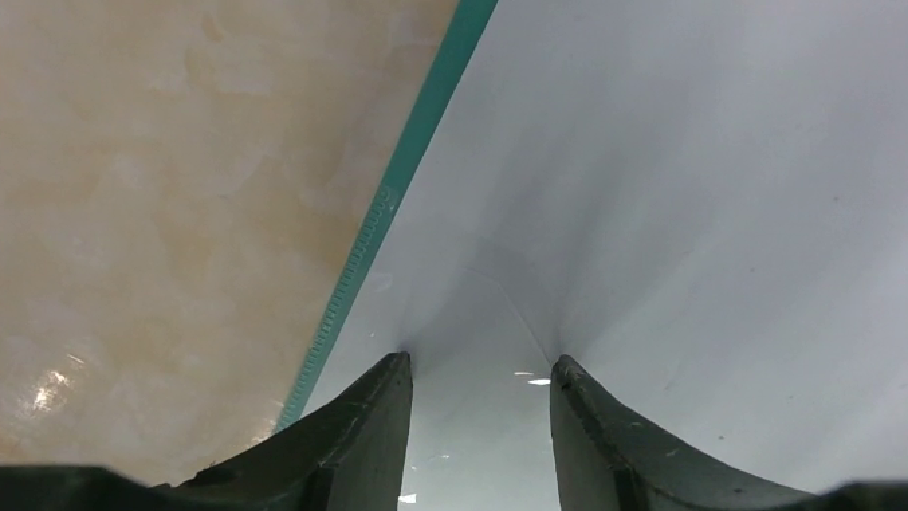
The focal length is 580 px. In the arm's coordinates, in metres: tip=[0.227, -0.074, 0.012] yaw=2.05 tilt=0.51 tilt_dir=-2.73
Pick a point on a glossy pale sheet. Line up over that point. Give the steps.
Glossy pale sheet: pixel (150, 117)
Where the gripper would land: (474, 364)
Offset right in the image: about -0.072 m
Offset up in the image: about 0.062 m
Image right, in the arm's axes = (cos(yaw), sin(yaw)) = (cos(2.05), sin(2.05)) = (-0.461, 0.887)
Image up, in the arm's axes = (-sin(yaw), cos(yaw)) = (-0.887, -0.461)
Move = offset right * image right + offset up * image up = -0.072 * (-0.461, 0.887) + 0.062 * (-0.887, -0.461) = (-0.022, -0.092) m
New position = tip + move = (0.227, -0.074) + (-0.022, -0.092) = (0.205, -0.166) m
Distance to move = sqrt((-0.022)^2 + (-0.092)^2) = 0.095 m
Lined up before the move (within 0.02 m)? 0.095 >= 0.02, so no
